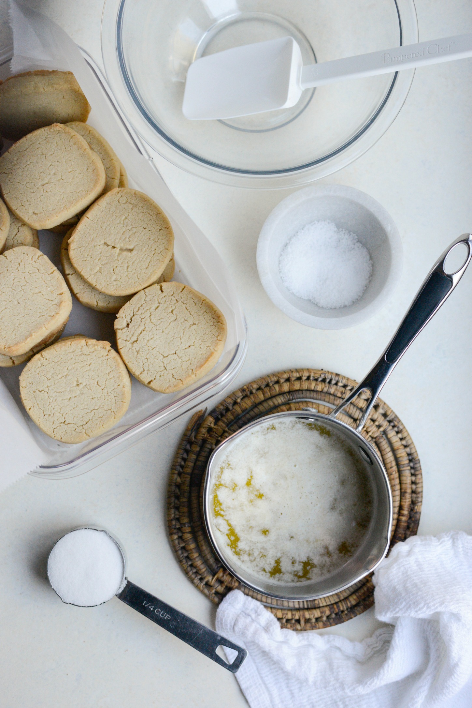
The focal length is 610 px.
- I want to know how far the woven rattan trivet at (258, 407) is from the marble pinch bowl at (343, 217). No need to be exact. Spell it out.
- Fifteen centimetres.
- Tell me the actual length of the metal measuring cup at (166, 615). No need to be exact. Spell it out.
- Fifteen centimetres.
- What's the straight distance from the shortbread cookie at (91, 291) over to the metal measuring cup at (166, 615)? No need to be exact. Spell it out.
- Twenty-three centimetres.
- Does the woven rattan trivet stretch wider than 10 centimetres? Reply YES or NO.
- YES.
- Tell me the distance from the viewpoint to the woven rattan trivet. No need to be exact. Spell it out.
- Forty-four centimetres.
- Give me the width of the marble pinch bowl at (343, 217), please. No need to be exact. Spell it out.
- Ten centimetres.
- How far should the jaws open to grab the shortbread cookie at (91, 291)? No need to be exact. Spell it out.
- Seven centimetres.
